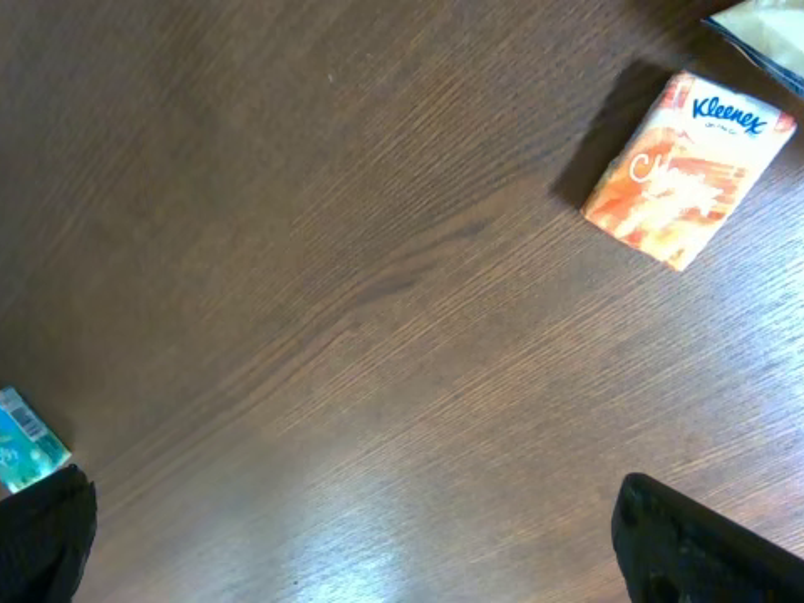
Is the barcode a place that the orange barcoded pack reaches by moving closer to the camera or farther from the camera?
Farther
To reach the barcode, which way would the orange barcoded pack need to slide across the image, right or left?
Left
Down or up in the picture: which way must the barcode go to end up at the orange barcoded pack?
Up
